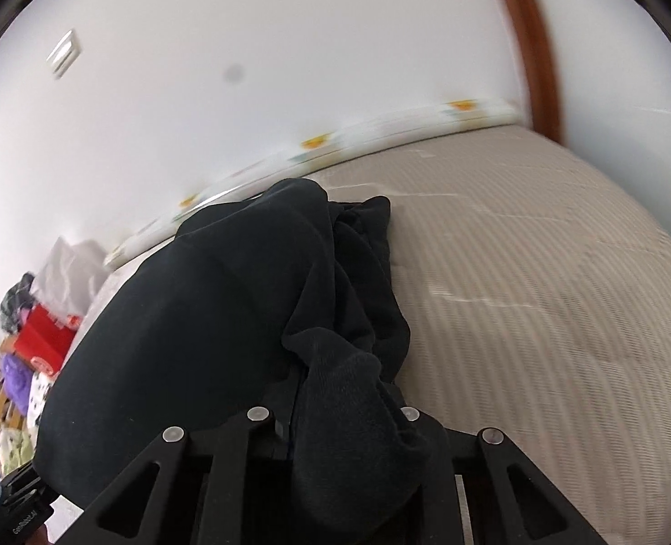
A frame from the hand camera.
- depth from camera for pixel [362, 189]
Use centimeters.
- It's about 32.4cm away.
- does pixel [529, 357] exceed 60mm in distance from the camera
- yes
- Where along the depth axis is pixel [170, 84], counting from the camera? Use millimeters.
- Depth: 322mm.
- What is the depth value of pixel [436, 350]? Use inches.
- The camera is 6.0in from pixel [436, 350].
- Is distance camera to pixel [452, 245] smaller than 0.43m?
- yes
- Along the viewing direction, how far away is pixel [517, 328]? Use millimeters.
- Estimated at 141mm.
